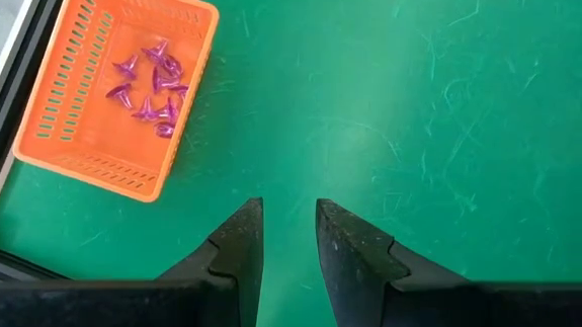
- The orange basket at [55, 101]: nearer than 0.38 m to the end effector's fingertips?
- Yes
